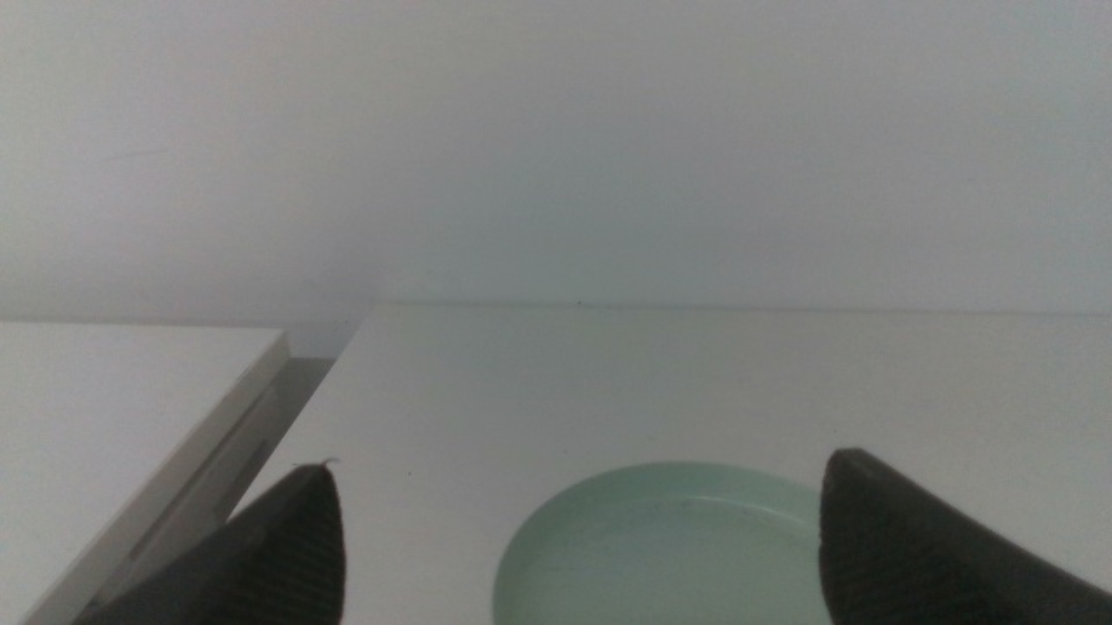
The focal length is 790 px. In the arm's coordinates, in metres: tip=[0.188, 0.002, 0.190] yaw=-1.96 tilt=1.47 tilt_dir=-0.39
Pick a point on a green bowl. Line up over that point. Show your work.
Green bowl: at (669, 547)
Where the gripper would land: below the image
Gap right in the image ≈ 0.057 m
Gap up in the image ≈ 0.199 m
Image right, in the arm's axes = (cos(yaw), sin(yaw)) = (cos(-1.96), sin(-1.96)) = (-0.379, -0.925)
Image up, in the arm's axes = (-sin(yaw), cos(yaw)) = (0.925, -0.379)
Move = gap right × image right + gap up × image up = 0.057 × (-0.379, -0.925) + 0.199 × (0.925, -0.379) = (0.162, -0.128) m
New position = tip + move = (0.188, 0.002) + (0.162, -0.128) = (0.350, -0.126) m
Length of the move = √(0.162² + (-0.128)²) = 0.206 m
Already lined up (within 0.02 m)? 0.206 ≥ 0.02, so no
